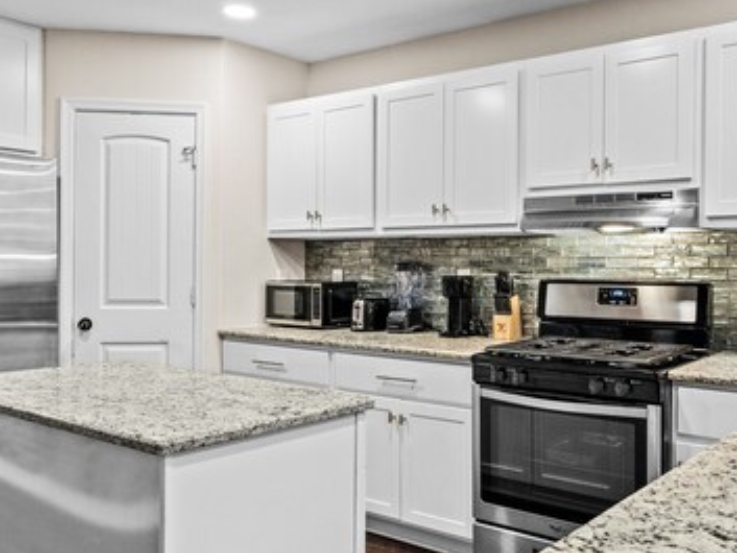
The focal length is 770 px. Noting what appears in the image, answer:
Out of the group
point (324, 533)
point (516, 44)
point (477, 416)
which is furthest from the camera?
point (516, 44)

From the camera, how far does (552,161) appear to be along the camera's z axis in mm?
3336

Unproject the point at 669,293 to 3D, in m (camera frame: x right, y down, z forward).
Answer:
(1.29, 0.07, 3.19)

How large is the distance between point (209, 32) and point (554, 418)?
2.79 meters

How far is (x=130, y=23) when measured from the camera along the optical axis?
13.6 ft

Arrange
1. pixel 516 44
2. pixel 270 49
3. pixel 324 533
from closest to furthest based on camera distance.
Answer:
1. pixel 324 533
2. pixel 516 44
3. pixel 270 49

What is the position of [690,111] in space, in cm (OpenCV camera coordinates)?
(127, -65, 294)

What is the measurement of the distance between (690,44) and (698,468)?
87.0 inches

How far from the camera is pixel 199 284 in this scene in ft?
14.2

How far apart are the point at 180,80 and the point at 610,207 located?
2511 mm

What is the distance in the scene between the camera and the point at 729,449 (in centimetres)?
136

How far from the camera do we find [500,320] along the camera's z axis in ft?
12.1

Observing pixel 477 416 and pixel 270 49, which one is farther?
pixel 270 49

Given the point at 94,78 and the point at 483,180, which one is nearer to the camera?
the point at 483,180

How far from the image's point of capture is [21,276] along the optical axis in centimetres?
402

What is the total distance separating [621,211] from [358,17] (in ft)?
5.73

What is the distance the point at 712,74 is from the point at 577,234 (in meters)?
0.99

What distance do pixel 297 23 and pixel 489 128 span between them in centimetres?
123

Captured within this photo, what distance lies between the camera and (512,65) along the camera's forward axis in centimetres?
347

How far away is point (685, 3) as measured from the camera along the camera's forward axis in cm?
327

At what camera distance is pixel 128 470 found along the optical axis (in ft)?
5.83

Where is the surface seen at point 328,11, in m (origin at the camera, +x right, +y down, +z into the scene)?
(-0.19, -1.32, 3.85)
